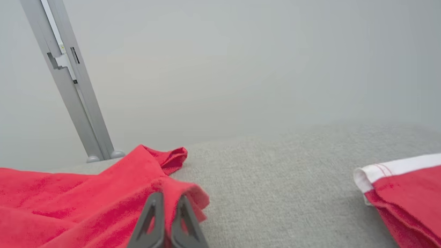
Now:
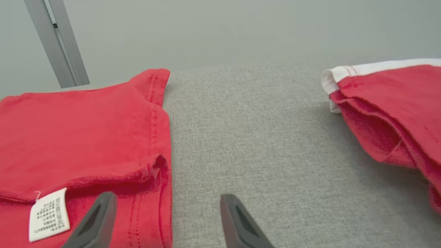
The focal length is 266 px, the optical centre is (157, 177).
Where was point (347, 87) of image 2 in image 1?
[383, 188]
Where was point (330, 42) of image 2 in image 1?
[347, 96]
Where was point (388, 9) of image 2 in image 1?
[403, 62]
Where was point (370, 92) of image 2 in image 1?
[410, 199]
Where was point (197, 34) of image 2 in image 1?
[214, 98]
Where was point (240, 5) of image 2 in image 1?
[254, 69]
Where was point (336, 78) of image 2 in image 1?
[370, 178]
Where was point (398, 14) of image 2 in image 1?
[414, 66]
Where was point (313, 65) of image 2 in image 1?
[337, 141]
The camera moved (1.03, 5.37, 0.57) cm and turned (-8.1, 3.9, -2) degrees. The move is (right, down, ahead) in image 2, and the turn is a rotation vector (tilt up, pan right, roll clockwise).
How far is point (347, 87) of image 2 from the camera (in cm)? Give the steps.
In image 1: (383, 188)
Lens distortion: too large to triangulate
Depth ~ 19.7 cm
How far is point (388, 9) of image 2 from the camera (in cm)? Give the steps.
In image 1: (403, 62)
Lens distortion: too large to triangulate
Depth ~ 57.8 cm
